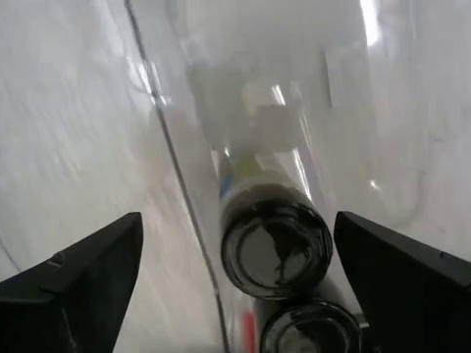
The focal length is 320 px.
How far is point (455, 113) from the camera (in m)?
0.218
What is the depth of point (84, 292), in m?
0.067
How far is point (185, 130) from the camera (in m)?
0.221
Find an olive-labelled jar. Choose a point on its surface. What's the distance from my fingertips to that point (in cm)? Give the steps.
Where the fingertips would meet: pixel (247, 230), depth ≈ 10.9 cm
Olive-labelled jar: pixel (278, 245), depth ≈ 12.3 cm
Forward = object depth - fingertip depth = 12.3 - 10.9 = 1.4 cm
Right of the fingertips ≈ 1.3 cm
Down from the fingertips ≈ 0.8 cm
Distance = √(forward² + right² + down²) = √(1.4² + 1.3² + 0.8²) = 2.1 cm
